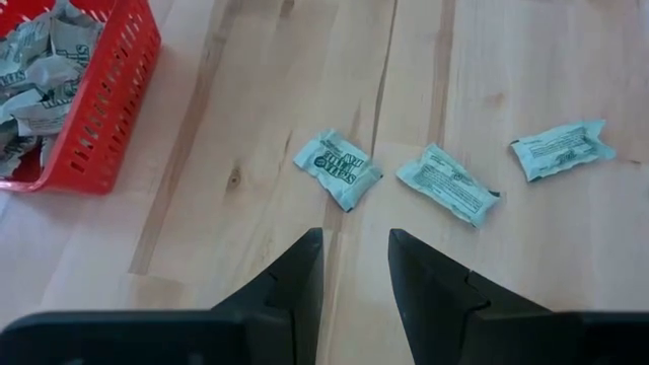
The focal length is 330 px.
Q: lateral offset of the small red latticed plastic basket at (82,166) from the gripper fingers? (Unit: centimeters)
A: It's 14.4 centimeters left.
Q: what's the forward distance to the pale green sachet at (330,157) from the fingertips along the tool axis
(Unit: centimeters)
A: About 10.4 centimeters.
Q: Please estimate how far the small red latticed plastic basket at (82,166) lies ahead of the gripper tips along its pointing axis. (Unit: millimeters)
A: Still 73 millimeters.
